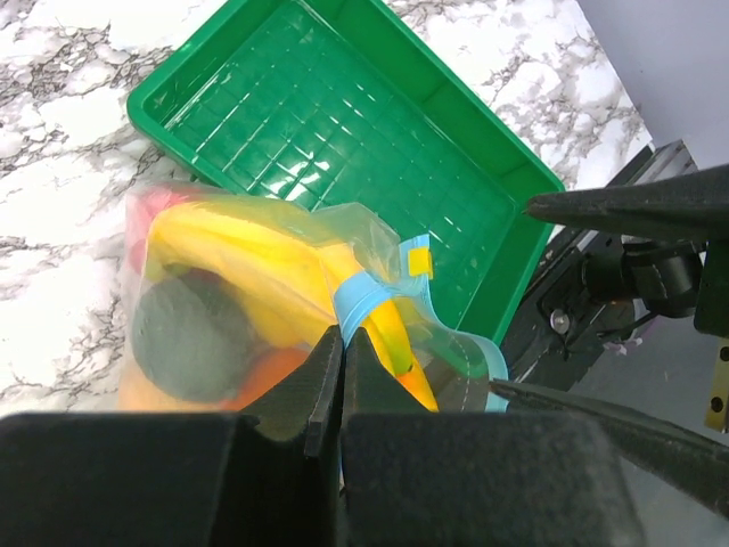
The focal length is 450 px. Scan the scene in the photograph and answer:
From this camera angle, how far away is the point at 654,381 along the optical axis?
1.999 feet

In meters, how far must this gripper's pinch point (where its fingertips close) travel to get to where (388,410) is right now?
0.07

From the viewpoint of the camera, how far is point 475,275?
19.68 inches

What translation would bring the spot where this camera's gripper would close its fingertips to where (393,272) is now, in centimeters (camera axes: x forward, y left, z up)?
(5.8, -1.8, 2.2)

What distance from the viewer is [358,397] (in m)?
0.09

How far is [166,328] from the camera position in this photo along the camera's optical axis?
0.847 ft

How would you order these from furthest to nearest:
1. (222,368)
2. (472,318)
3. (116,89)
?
(472,318), (116,89), (222,368)

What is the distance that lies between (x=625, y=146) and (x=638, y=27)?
169mm

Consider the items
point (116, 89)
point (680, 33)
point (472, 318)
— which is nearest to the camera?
point (116, 89)

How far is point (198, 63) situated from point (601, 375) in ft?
1.87

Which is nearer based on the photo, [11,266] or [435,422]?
[435,422]

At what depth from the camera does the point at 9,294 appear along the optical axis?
1.055 feet

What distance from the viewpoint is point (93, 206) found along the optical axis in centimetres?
35.1

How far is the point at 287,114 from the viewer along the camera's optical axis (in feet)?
1.41

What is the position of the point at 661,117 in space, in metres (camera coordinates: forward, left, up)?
(0.688, -0.457, 0.251)

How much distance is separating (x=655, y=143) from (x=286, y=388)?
2.694 ft

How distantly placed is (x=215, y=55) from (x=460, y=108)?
0.24m

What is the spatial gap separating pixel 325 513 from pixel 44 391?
13.75 inches

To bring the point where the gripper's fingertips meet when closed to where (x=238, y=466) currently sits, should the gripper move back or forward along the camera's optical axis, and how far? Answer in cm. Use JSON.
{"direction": "back", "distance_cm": 11.2}

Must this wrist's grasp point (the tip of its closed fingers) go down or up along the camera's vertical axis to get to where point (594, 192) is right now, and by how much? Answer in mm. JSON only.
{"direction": "up", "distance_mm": 50}

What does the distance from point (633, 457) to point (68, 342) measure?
1.201 ft

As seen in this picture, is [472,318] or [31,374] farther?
[472,318]

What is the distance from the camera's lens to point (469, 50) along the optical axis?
54.3cm

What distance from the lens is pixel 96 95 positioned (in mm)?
362

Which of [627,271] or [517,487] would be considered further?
[627,271]

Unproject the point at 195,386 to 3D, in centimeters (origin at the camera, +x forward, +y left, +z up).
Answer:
(25.6, 10.0, -6.2)

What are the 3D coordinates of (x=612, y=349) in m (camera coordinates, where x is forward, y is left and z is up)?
(0.581, -0.320, -0.092)
